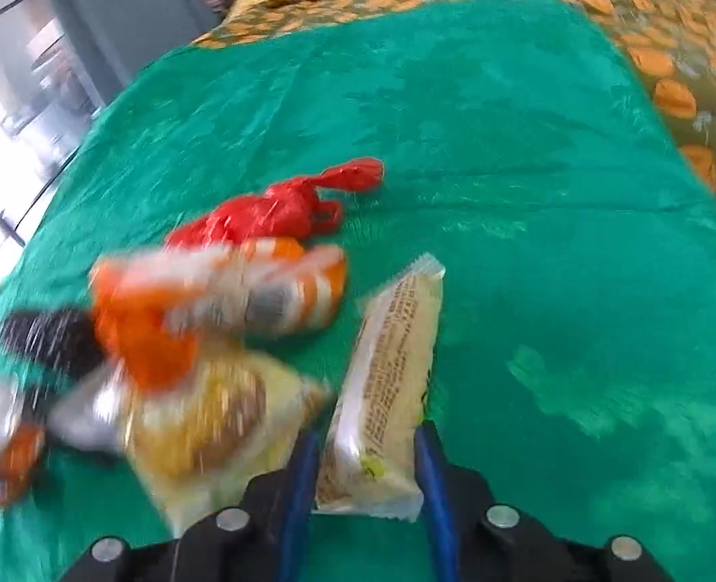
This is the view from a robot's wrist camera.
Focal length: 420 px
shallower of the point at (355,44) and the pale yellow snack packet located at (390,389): The pale yellow snack packet located at (390,389).
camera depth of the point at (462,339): 15.7 cm.
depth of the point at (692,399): 11.1 cm.
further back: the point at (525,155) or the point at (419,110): The point at (419,110).
